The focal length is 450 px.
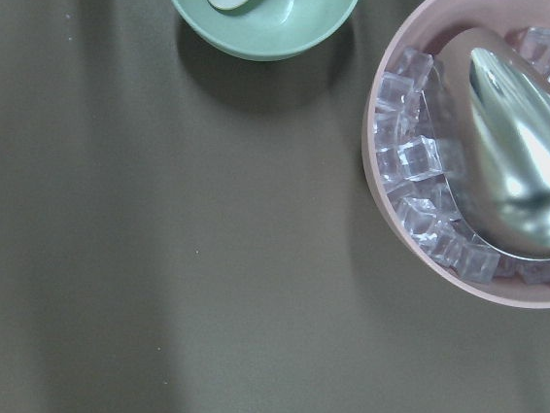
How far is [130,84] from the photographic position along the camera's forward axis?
333 mm

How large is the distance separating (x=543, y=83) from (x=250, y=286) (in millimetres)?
234

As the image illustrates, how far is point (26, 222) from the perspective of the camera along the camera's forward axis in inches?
12.68

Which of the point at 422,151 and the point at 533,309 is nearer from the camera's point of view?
the point at 422,151

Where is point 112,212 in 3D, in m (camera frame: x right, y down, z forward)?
(-0.120, 0.004, 0.329)

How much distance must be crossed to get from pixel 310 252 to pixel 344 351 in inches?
3.09

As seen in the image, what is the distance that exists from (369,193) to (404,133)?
2.73 inches

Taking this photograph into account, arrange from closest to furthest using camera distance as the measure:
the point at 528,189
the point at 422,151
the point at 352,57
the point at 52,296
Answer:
the point at 528,189
the point at 422,151
the point at 52,296
the point at 352,57

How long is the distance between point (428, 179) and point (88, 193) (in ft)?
0.78

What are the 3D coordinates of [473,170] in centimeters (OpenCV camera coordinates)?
(12.0, -2.2, 27.5)

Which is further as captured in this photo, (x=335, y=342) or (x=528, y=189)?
(x=335, y=342)

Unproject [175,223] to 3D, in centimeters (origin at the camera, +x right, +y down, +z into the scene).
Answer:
(-7.4, 1.3, 33.3)

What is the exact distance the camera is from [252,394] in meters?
0.33

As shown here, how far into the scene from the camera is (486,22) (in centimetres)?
29.9

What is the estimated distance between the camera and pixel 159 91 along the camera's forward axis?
0.34 meters

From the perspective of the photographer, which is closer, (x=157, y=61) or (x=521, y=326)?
(x=157, y=61)

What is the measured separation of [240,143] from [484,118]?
16.7 centimetres

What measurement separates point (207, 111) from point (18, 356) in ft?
0.73

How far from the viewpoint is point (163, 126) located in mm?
334

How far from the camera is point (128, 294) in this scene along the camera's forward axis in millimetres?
328

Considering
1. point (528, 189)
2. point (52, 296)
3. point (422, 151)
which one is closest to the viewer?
point (528, 189)

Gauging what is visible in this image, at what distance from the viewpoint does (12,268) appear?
32.0cm

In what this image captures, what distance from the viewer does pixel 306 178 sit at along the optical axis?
344 millimetres
